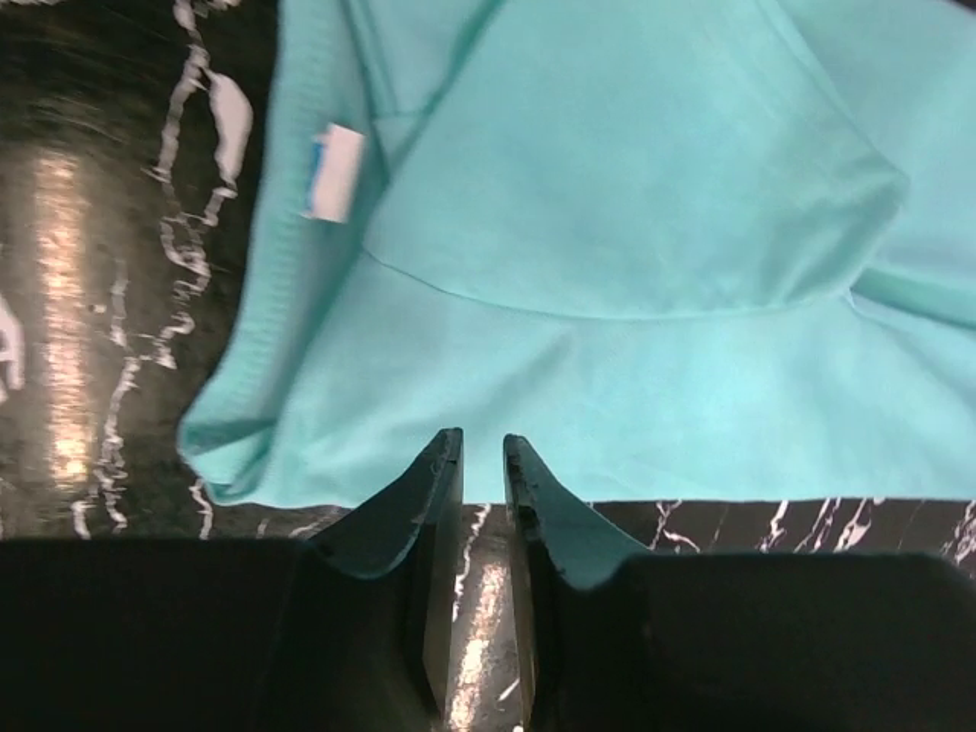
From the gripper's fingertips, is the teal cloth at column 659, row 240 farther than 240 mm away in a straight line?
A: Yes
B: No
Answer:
B: No
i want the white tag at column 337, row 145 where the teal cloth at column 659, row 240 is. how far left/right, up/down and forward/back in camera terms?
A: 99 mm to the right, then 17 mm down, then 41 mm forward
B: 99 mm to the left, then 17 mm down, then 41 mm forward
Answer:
A: 99 mm to the right, then 17 mm down, then 41 mm forward
